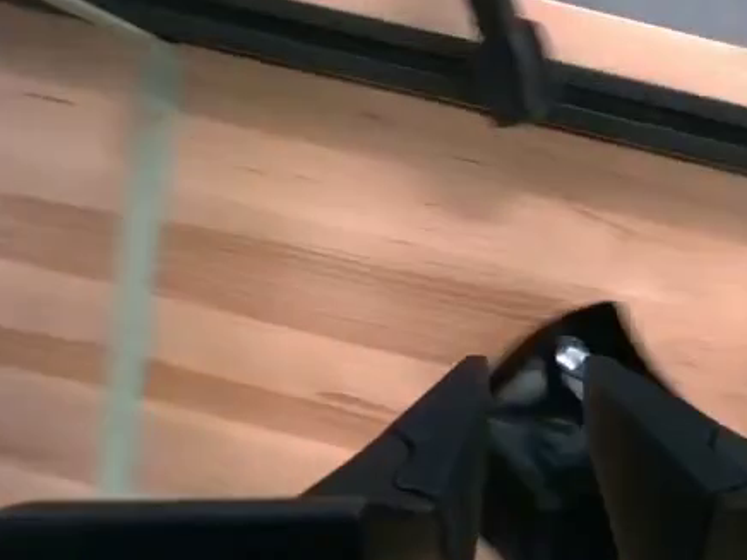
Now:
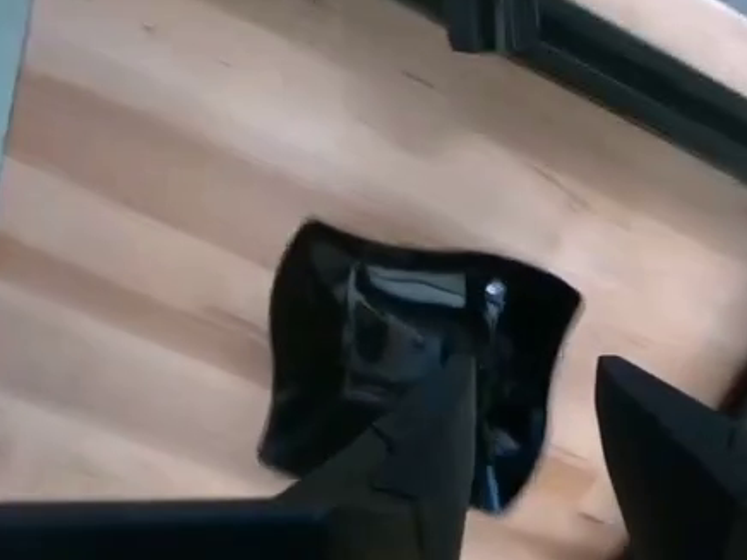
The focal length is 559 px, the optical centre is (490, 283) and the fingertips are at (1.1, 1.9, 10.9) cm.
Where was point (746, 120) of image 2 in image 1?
out of view
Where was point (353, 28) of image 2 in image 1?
[408, 132]
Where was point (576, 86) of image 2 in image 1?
[602, 134]
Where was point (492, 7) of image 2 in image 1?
[520, 86]
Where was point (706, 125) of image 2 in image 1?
[726, 141]
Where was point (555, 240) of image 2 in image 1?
[613, 270]
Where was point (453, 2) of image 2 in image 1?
[485, 88]
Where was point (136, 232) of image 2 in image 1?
[256, 336]
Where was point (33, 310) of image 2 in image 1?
[181, 421]
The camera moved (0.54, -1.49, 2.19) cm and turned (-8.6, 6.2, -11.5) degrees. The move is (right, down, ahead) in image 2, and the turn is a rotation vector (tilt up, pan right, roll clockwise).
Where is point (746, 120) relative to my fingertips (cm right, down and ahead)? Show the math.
Match in image 1: out of view, so can't triangulate
Depth ≈ 17.6 cm
Right of the camera = (x − centre x) × depth ÷ focal length = (746 − 490) × 17.6 ÷ 559 = 8.1 cm
Down from the camera = (y − centre y) × depth ÷ focal length = (120 − 283) × 17.6 ÷ 559 = -5.1 cm
Offset = (right, down, depth) − fingertips = (8.1, -5.1, 17.6) − (1.1, 1.9, 10.9) = (7.0, -7.0, 6.7) cm
Between the fingers? no
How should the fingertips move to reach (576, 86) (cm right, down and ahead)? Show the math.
Match in image 1: (602, 134)
Lens distortion: small
Corrected for the turn = (602, 134) rotated by (8.6, -6.2, 11.5) degrees = (581, 65)
Disparity in y = 65 − 86 = -21 px
Pixels from centre = 65 − 283 = -218 px
Depth = (focal length × move down − pixels from centre × move ahead) ÷ disparity = (559 × (-1.49) − (-218) × 2.19) ÷ (-21) = (-832.91 − (-477.42)) ÷ (-21) = -355.49 ÷ (-21) = 16.9 cm
Right of the camera = (x − centre x) × depth ÷ focal length = (576 − 490) × 16.9 ÷ 559 = 2.6 cm
Down from the camera = (y − centre y) × depth ÷ focal length = (86 − 283) × 16.9 ÷ 559 = -6.0 cm
Offset = (right, down, depth) − fingertips = (2.6, -6.0, 16.9) − (1.1, 1.9, 10.9) = (1.5, -7.9, 6.0) cm
Between the fingers? no
